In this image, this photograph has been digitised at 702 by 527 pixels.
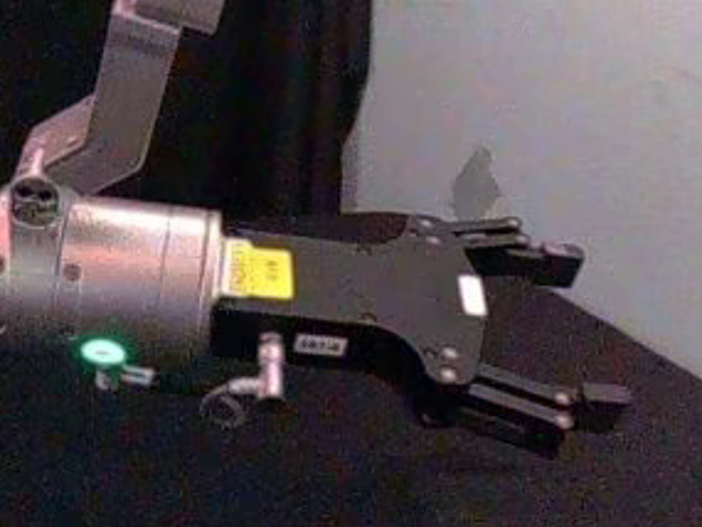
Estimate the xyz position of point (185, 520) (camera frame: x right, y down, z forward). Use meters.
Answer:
(-0.073, 0.115, 0.436)

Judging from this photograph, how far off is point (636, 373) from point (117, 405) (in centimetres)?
32.1

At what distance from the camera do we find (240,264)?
1.137ft

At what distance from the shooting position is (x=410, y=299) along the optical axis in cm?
34.8

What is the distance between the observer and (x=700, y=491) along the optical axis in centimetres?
48.6

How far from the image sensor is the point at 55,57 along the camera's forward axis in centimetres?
91.1

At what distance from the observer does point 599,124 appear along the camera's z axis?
2.249 ft

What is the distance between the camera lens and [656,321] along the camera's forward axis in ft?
2.14

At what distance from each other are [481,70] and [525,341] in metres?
0.26

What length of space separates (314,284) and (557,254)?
10.7cm

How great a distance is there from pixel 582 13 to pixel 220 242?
1.433 ft

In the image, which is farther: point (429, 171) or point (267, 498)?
point (429, 171)

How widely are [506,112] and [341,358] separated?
0.48 meters

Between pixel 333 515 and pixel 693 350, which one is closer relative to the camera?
pixel 333 515

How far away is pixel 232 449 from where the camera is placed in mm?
495

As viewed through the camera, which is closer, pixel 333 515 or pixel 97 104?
pixel 97 104

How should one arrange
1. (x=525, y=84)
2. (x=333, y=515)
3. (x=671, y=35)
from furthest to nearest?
(x=525, y=84) → (x=671, y=35) → (x=333, y=515)

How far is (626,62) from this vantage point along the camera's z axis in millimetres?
655

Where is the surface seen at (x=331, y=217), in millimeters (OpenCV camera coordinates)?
(-16, -40, 867)

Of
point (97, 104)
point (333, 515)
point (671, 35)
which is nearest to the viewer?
point (97, 104)

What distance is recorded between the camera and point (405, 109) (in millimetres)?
917

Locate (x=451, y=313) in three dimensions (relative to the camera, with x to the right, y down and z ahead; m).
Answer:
(0.036, 0.018, 0.346)

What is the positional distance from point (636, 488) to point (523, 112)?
14.19 inches
